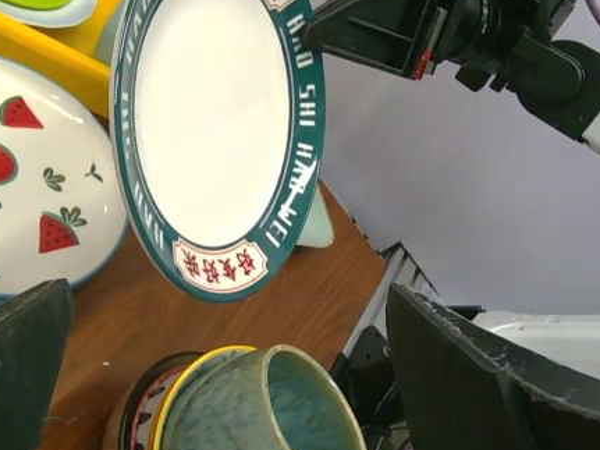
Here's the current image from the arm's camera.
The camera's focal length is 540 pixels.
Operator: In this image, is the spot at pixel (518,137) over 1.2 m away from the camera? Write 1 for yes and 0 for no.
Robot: 0
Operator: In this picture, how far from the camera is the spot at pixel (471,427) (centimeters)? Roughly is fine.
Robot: 10 cm
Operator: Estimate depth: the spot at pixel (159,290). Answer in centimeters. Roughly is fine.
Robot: 46 cm
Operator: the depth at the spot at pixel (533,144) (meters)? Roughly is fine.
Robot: 0.71 m
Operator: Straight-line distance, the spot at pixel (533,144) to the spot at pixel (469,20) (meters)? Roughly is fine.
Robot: 0.37 m
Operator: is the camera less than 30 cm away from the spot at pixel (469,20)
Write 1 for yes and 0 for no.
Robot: 0
